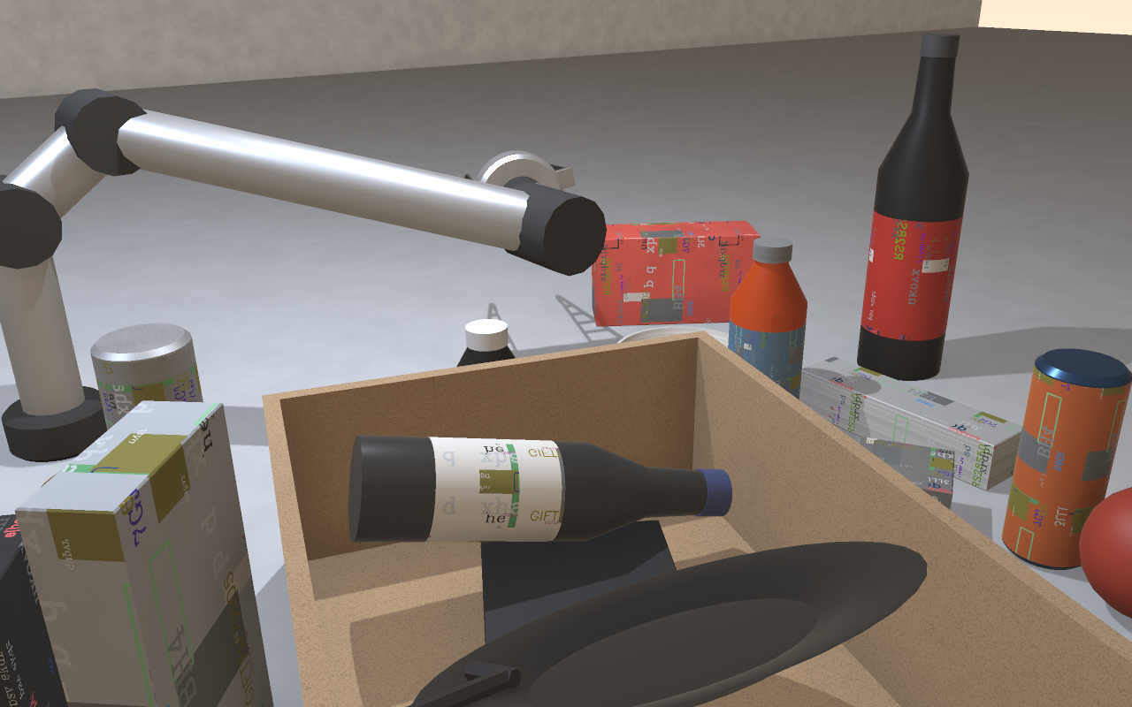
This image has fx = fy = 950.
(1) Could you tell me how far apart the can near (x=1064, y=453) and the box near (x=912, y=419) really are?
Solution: It comes to 6 in.
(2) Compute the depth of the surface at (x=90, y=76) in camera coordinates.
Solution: The surface at (x=90, y=76) sits about 117 in away.
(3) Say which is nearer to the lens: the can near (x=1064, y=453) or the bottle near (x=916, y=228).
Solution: The can is nearer.
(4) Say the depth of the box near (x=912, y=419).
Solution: Depth: 29 in.
